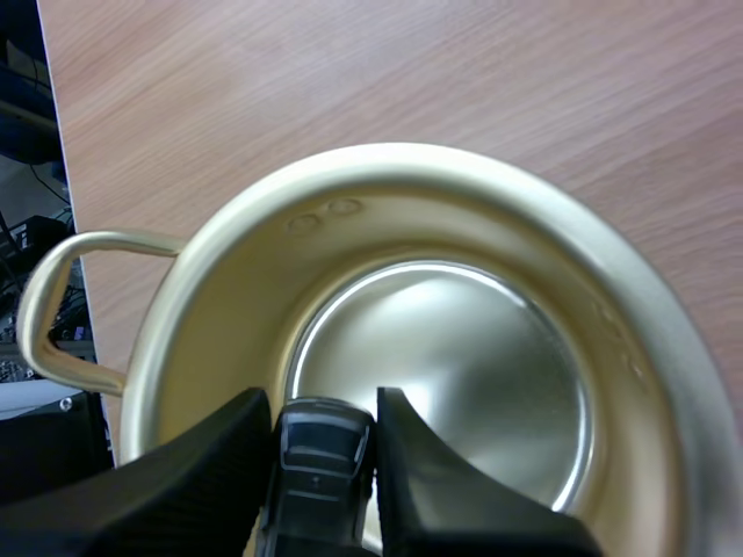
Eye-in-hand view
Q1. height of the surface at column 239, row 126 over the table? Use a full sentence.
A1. The surface at column 239, row 126 is 0.0cm above the table.

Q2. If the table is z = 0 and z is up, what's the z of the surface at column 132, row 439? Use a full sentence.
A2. Relative to the table, the height of the surface at column 132, row 439 is 6.5cm.

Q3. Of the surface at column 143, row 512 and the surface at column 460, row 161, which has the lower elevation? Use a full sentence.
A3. Of the surface at column 143, row 512 and the surface at column 460, row 161, the surface at column 460, row 161 is lower.

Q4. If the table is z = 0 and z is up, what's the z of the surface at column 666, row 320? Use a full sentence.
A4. Measured up from the table, the surface at column 666, row 320 is at 7.1cm.

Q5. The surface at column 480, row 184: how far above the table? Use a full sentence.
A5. The surface at column 480, row 184 is 6.4cm above the table.

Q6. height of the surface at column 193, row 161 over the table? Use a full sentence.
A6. Measured up from the table, the surface at column 193, row 161 is at 0.0cm.

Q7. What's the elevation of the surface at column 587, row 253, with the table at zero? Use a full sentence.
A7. Relative to the table, the height of the surface at column 587, row 253 is 6.7cm.

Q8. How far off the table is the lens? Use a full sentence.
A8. The lens's height over the table is 17.0cm.

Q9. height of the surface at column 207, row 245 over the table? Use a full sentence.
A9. Measured up from the table, the surface at column 207, row 245 is at 6.5cm.

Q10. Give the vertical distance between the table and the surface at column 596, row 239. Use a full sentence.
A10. Relative to the table, the height of the surface at column 596, row 239 is 6.8cm.

